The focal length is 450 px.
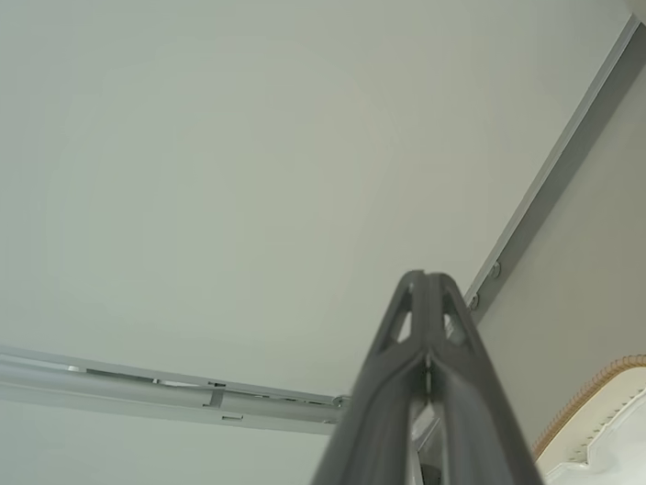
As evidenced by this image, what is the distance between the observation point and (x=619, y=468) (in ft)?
1.45

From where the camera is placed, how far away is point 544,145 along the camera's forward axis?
0.69m

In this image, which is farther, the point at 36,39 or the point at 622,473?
the point at 36,39

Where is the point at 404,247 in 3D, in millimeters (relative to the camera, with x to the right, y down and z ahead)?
(149, 10, 815)

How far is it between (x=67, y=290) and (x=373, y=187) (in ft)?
1.84

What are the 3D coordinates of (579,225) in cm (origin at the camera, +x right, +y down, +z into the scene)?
(42.8, -2.9, 69.3)

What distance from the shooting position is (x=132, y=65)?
66.1 cm

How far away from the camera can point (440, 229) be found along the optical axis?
0.79 metres

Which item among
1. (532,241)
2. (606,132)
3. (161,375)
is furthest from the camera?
(161,375)

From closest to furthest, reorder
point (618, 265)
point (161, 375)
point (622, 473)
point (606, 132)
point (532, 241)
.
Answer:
point (622, 473) < point (618, 265) < point (606, 132) < point (532, 241) < point (161, 375)

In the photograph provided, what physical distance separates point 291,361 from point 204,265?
285 millimetres

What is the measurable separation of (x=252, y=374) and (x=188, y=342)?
0.15 metres

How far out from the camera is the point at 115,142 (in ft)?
2.36

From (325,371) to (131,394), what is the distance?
36.3 centimetres

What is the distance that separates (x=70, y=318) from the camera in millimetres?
900

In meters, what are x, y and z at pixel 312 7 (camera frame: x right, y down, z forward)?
(-0.013, -0.313, 0.615)

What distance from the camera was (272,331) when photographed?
92.7 cm

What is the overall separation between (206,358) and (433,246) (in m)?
0.52

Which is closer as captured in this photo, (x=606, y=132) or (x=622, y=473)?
(x=622, y=473)

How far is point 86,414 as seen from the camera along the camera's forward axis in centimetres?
82.5

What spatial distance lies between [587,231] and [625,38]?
0.30 m

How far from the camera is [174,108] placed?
2.275ft

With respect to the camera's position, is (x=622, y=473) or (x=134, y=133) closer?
(x=622, y=473)
